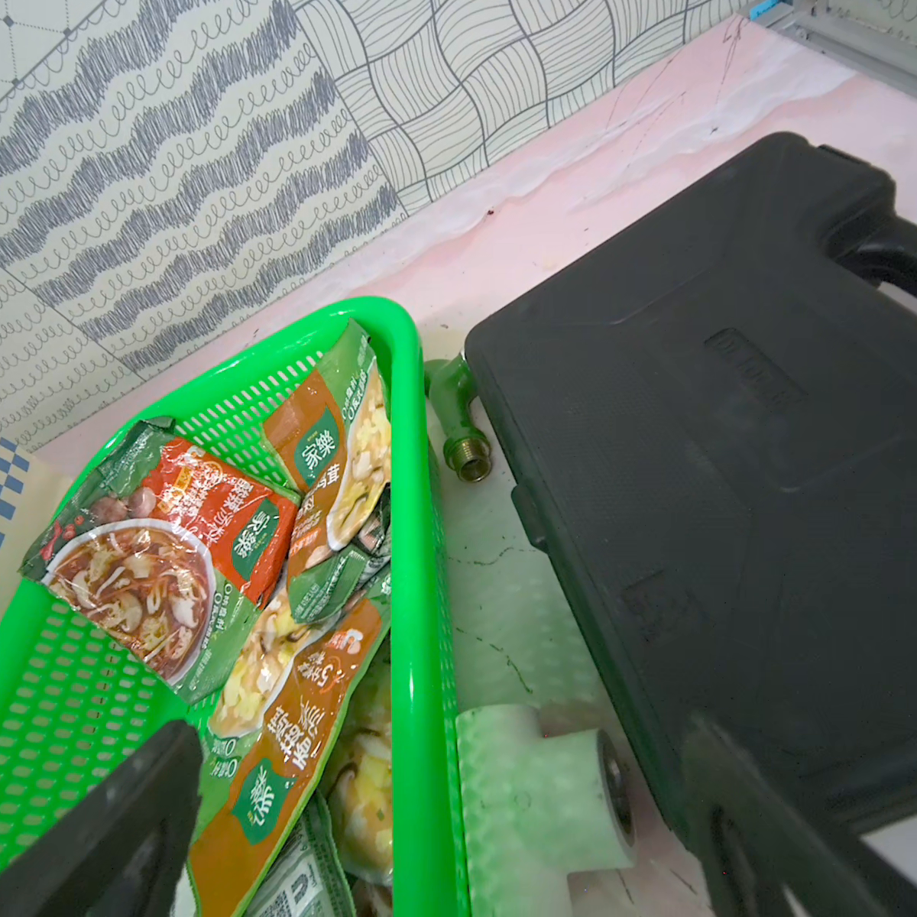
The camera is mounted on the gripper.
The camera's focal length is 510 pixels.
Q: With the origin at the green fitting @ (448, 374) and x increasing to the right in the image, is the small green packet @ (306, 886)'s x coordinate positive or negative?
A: negative
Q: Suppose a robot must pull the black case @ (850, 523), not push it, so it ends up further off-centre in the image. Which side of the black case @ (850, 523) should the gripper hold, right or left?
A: right
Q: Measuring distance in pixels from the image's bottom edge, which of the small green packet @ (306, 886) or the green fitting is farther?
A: the green fitting
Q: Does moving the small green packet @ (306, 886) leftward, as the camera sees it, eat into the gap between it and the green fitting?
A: no
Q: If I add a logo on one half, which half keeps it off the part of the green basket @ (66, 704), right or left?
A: right
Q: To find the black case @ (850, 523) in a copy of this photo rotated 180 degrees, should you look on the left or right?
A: left
